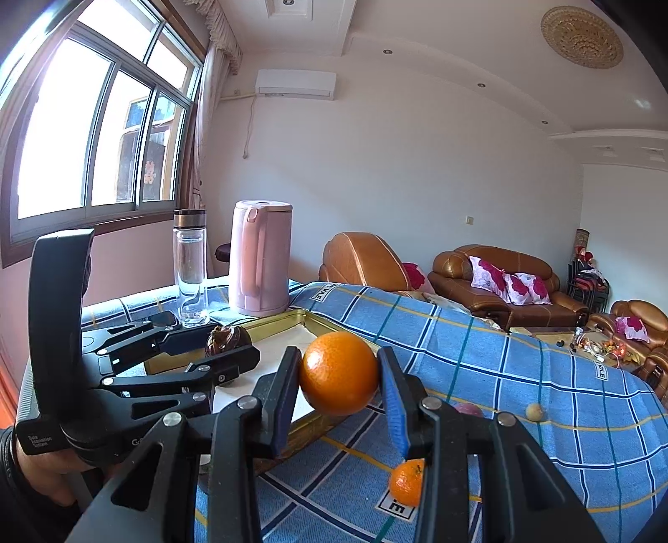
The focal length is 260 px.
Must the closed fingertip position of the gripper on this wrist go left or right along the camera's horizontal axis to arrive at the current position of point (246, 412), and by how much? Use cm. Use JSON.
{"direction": "left", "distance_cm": 3.0}

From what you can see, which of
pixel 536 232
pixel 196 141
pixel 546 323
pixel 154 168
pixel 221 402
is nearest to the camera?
pixel 221 402

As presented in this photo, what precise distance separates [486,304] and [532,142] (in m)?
2.658

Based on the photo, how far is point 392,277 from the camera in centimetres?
135.0

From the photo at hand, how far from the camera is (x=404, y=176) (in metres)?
2.441

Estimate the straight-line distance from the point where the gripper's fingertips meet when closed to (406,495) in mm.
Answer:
152

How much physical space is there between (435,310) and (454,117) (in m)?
2.923

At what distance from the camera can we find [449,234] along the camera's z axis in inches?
104.88

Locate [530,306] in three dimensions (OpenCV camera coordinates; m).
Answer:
(1.968, 0.191, 2.066)

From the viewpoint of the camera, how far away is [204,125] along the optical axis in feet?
5.670

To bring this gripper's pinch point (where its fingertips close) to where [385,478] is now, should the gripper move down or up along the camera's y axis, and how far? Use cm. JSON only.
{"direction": "down", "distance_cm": 14.8}

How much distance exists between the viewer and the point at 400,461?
0.216m

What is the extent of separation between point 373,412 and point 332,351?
230mm

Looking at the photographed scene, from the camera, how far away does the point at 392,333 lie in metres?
0.456

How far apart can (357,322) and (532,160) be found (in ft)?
12.330

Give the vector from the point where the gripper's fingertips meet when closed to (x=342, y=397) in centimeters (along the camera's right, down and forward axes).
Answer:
(0.1, 0.8, -3.3)

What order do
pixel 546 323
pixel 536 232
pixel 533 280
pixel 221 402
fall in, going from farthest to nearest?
1. pixel 536 232
2. pixel 533 280
3. pixel 546 323
4. pixel 221 402

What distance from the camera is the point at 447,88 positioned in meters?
2.113

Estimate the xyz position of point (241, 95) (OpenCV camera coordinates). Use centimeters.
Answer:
(-98.6, -198.0, 195.8)

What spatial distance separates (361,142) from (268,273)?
7.671 ft

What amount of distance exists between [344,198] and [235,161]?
118.9cm

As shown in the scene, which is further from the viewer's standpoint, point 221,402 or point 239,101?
point 239,101

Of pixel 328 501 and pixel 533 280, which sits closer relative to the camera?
pixel 328 501

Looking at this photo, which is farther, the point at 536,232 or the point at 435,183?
the point at 536,232

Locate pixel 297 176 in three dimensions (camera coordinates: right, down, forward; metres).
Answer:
(-0.392, -1.102, 2.350)

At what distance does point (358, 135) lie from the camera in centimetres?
226.6

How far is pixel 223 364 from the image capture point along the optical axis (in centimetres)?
14.5
